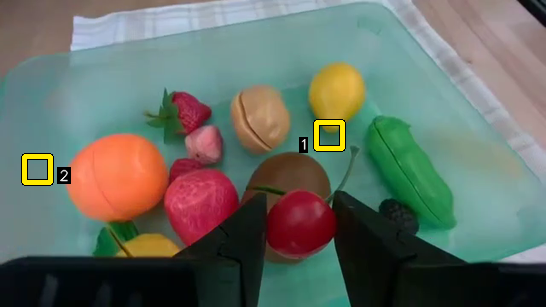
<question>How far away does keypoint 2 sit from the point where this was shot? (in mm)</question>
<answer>about 155 millimetres</answer>
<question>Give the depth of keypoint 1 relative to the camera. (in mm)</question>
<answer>about 225 millimetres</answer>
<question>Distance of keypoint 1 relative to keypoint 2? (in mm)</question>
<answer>about 194 millimetres</answer>
